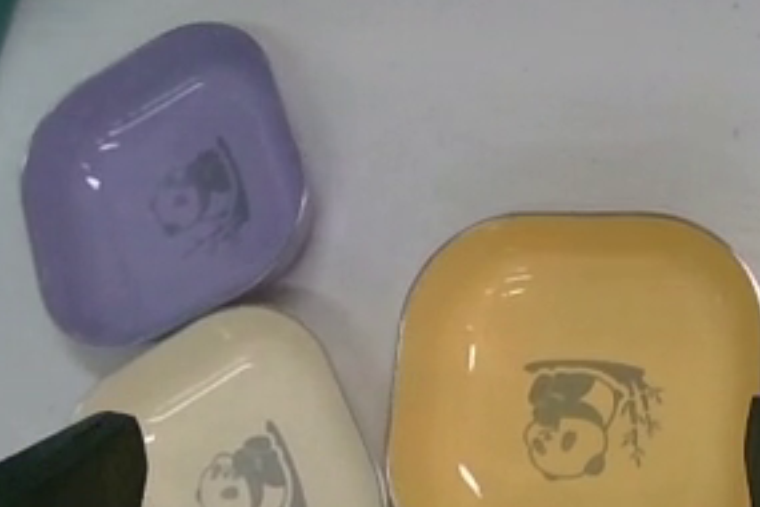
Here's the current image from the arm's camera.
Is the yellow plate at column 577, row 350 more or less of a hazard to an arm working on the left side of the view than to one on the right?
less
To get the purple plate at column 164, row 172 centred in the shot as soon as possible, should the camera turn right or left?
left
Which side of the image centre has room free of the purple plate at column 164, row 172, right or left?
right
